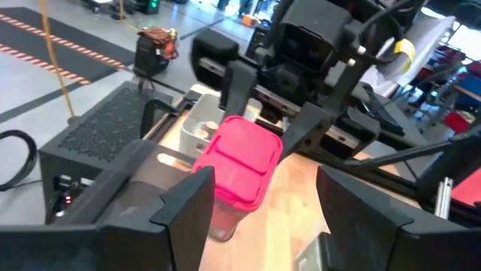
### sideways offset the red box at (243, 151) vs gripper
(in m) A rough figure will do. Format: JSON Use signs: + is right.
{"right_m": -0.01}

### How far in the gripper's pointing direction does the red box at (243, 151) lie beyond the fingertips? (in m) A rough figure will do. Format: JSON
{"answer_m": 0.05}

